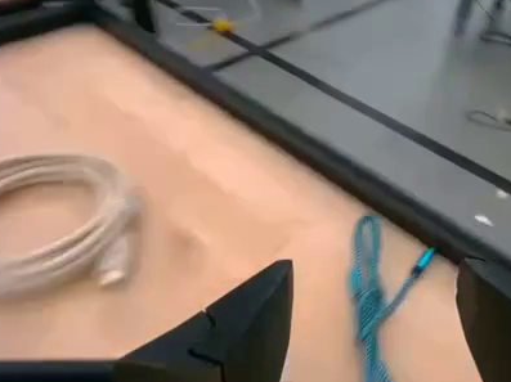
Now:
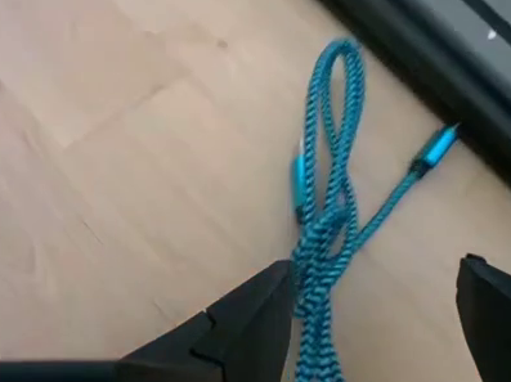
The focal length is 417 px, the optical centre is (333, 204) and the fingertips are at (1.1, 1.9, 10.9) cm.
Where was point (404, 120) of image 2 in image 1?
[407, 249]
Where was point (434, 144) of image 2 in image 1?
[422, 258]
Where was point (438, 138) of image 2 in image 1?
[424, 254]
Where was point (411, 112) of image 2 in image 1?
[410, 245]
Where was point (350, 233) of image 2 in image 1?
[384, 306]
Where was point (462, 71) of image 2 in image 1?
[432, 222]
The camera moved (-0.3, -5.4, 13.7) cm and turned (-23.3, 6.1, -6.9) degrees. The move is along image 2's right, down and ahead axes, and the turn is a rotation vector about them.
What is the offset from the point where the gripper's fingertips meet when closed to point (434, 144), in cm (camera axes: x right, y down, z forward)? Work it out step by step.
In image 1: (422, 258)
Lens distortion: small
Without the rotation = (422, 258) rotated by (23.3, -6.1, 6.9) degrees = (381, 94)
Parallax in x = 381 - 434 = -53 px
Pixels from centre = 381 - 333 = 48 px
Depth = (focal length * move right - pixels from centre * move ahead) / parallax = (417 * (-0.3) - 48 * 13.7) / (-53) = (-125.1 - 657.6) / (-53) = -782.7 / (-53) = 14.8 cm
Right of the camera = (x - centre x) * depth / focal length = (434 - 333) * 14.8 / 417 = 3.6 cm
Down from the camera = (y - centre y) * depth / focal length = (144 - 204) * 14.8 / 417 = -2.1 cm
Offset = (right, down, depth) - fingertips = (3.6, -2.1, 14.8) - (1.1, 1.9, 10.9) = (2.5, -4.0, 3.9) cm
Would closing now pinch that exact spot? no
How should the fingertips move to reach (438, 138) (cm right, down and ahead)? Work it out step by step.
In image 1: (424, 254)
Lens distortion: small
Without the rotation = (424, 254) rotated by (23.3, -6.1, 6.9) degrees = (384, 90)
Parallax in x = 384 - 438 = -54 px
Pixels from centre = 384 - 333 = 51 px
Depth = (focal length * move right - pixels from centre * move ahead) / parallax = (417 * (-0.3) - 51 * 13.7) / (-54) = (-125.1 - 698.7) / (-54) = -823.8 / (-54) = 15.3 cm
Right of the camera = (x - centre x) * depth / focal length = (438 - 333) * 15.3 / 417 = 3.9 cm
Down from the camera = (y - centre y) * depth / focal length = (138 - 204) * 15.3 / 417 = -2.4 cm
Offset = (right, down, depth) - fingertips = (3.9, -2.4, 15.3) - (1.1, 1.9, 10.9) = (2.8, -4.3, 4.4) cm
Would closing now pinch that exact spot? no
